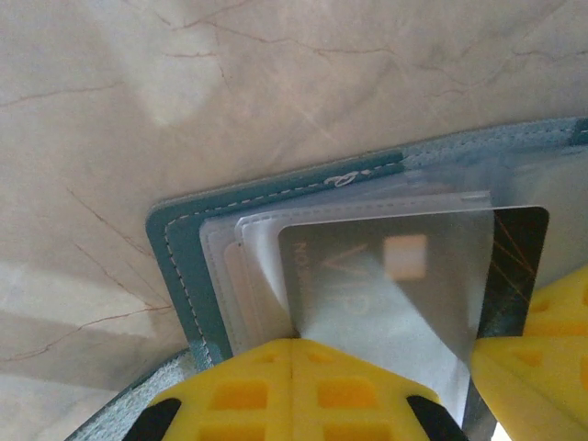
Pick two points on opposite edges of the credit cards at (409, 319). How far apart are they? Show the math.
Real size ≈ 5.4 cm
Endpoints: (296, 328), (526, 311)
Size in pixels = √((526 − 296)² + (328 − 311)²) = 231 px
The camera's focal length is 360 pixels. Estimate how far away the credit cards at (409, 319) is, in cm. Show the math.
Depth = focal length × real size ÷ size in pixels = 360 × 5.4 ÷ 231 = 8.4 cm
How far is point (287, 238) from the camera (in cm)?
7.7
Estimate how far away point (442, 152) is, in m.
0.084
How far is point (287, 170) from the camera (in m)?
0.079
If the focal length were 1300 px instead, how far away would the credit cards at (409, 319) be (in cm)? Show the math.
Depth = focal length × real size ÷ size in pixels = 1300 × 5.4 ÷ 231 = 30.4 cm
